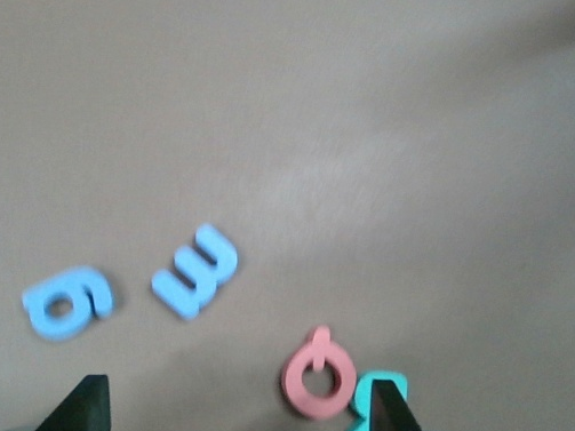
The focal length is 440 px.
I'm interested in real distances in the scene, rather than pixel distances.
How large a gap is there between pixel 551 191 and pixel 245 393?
198 mm

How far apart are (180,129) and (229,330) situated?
96 millimetres

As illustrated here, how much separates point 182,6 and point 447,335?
0.21 metres

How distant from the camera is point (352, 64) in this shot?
0.24m

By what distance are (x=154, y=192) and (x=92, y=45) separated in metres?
0.08

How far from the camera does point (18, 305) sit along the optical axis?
0.583ft

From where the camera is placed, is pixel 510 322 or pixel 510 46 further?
pixel 510 46

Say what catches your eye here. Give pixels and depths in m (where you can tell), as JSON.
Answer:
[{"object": "teal letter", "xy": [366, 421]}, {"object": "stem", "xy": [320, 345], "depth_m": 0.197}]

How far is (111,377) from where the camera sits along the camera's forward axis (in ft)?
0.59

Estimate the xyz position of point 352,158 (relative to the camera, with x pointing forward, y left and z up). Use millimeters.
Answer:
(227, -33, 29)

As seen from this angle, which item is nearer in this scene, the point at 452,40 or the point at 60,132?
the point at 60,132

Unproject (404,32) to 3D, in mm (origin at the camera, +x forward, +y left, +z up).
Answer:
(249, -64, 100)

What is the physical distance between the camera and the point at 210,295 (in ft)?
0.62

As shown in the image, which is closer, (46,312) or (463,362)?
(46,312)

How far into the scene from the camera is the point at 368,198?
8.85 inches

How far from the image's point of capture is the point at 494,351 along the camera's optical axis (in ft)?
0.73

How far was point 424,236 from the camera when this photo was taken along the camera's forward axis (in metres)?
0.23

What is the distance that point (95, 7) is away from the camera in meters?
0.21
